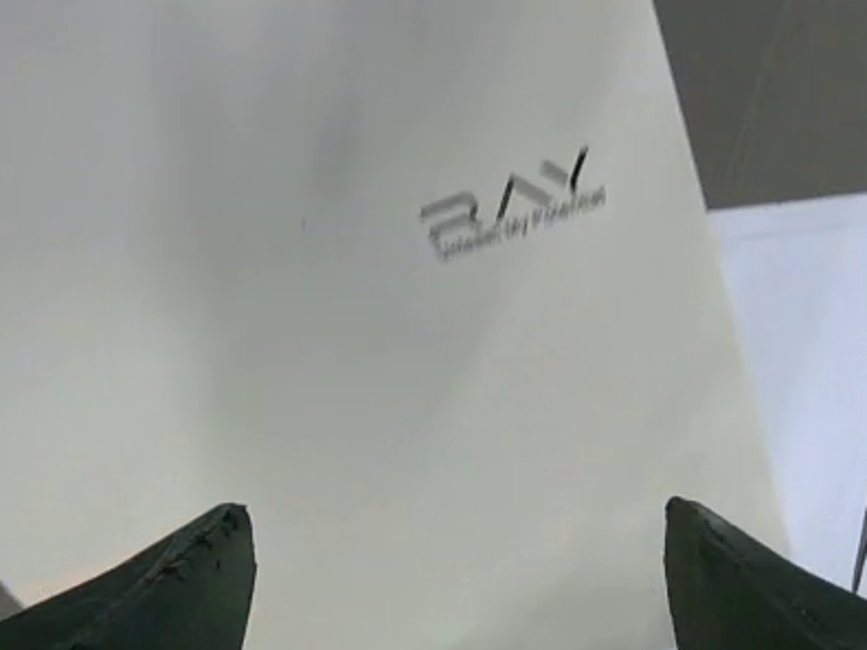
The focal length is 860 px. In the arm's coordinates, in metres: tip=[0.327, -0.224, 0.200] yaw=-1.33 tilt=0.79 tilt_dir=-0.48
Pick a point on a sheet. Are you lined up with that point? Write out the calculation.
Sheet: at (163, 200)
Where the gripper would land if it went straight down: (169, 335)
Gap right in the picture ≈ 0.002 m
Gap up in the picture ≈ 0.046 m
Picture right, in the arm's axes = (cos(yaw), sin(yaw)) = (cos(-1.33), sin(-1.33)) = (0.238, -0.971)
Picture up, in the arm's axes = (-sin(yaw), cos(yaw)) = (0.971, 0.238)
Move = gap right · picture right + gap up · picture up = 0.002 · (0.238, -0.971) + 0.046 · (0.971, 0.238) = (0.045, 0.009) m
Goal = tip + move = (0.327, -0.224) + (0.045, 0.009) = (0.372, -0.215) m
Distance to move = √(0.045² + 0.009²) = 0.046 m
Lined up (within 0.02 m)? 0.046 ≥ 0.02, so no
